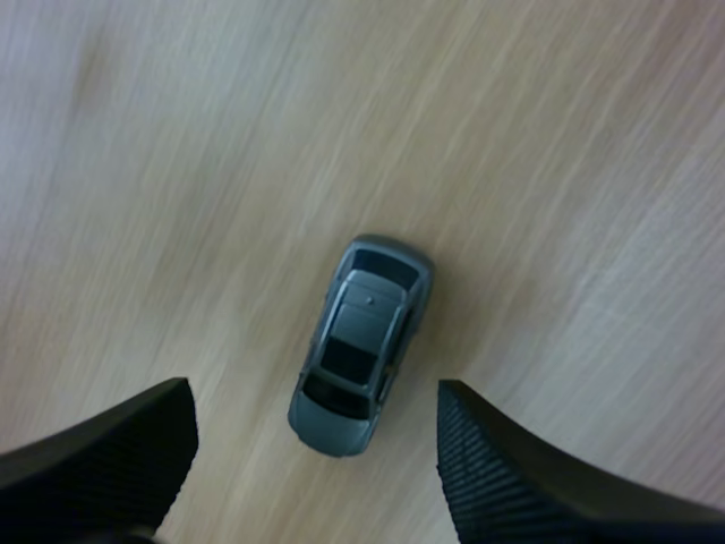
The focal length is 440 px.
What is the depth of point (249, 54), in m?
0.121
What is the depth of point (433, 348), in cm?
13.6
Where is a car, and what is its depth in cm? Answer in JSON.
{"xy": [378, 291], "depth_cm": 11.5}
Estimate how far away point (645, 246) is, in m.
0.119
